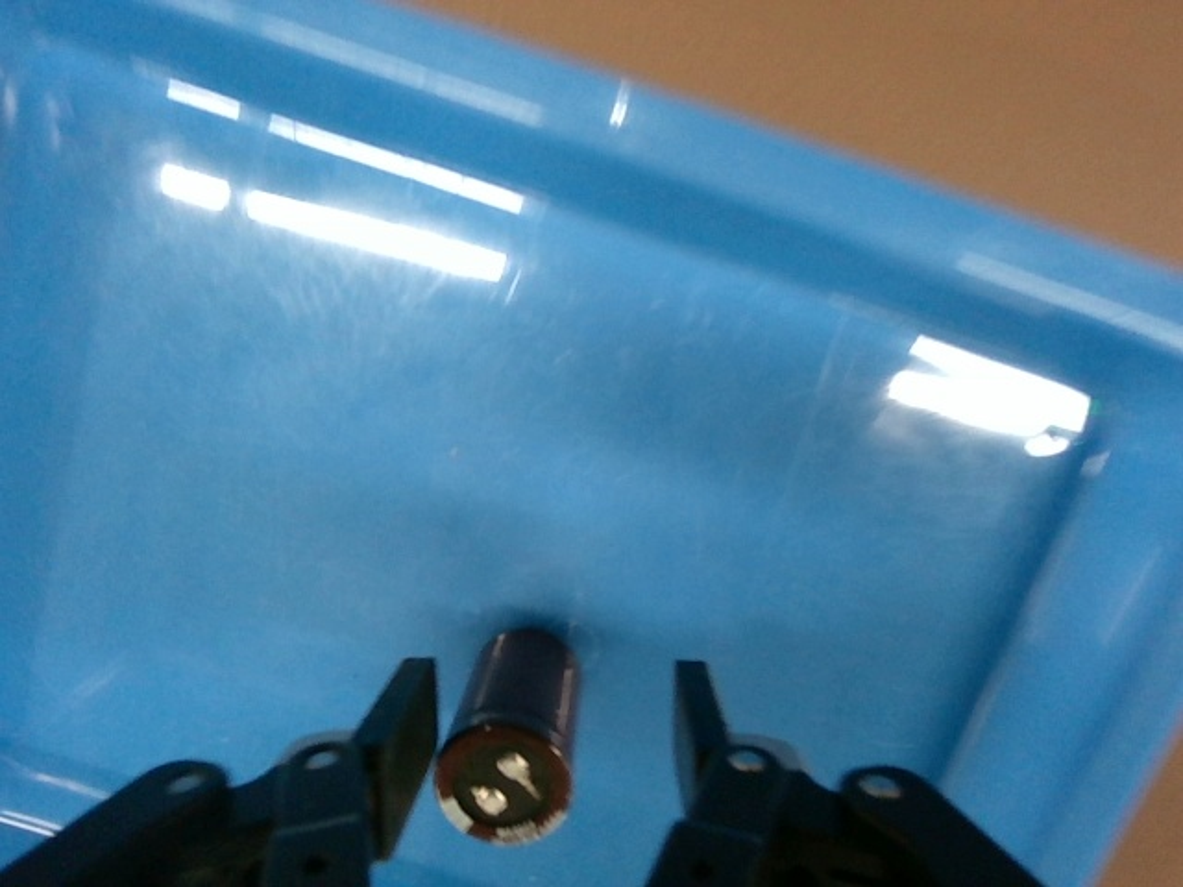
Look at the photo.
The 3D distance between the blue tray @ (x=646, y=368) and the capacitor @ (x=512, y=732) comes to 9.0 centimeters.
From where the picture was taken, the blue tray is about 18.0 centimeters away.
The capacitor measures 2.7 centimeters across.
